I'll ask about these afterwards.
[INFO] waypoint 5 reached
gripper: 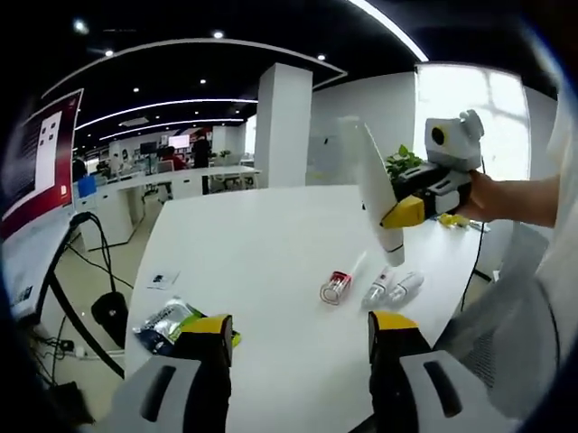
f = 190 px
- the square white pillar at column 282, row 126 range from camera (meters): 2.60
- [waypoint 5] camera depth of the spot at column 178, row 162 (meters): 3.45
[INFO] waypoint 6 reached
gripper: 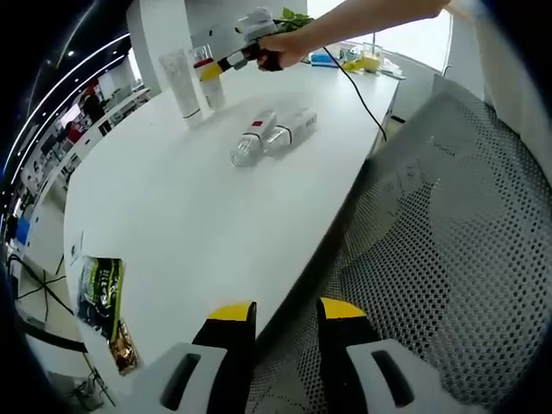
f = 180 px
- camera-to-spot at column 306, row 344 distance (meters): 0.13
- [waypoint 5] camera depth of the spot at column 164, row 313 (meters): 0.24
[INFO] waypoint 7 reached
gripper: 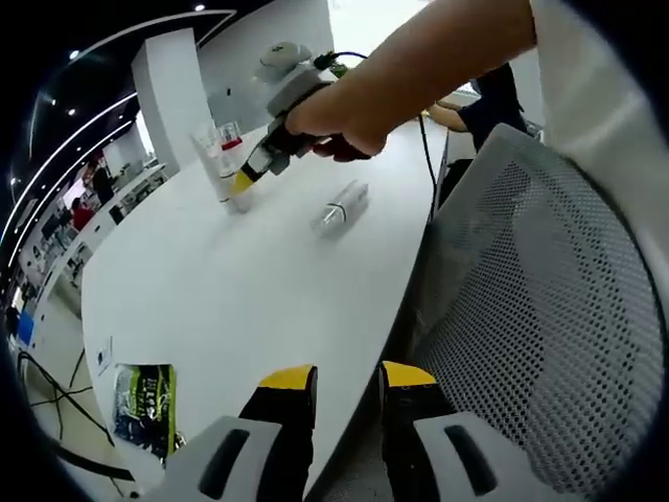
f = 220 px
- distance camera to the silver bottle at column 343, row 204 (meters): 0.29
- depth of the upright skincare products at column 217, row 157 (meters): 0.30
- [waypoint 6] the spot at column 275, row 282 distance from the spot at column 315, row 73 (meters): 0.73
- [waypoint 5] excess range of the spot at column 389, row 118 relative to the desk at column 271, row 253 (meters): 1.82
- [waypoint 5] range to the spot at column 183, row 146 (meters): 3.93
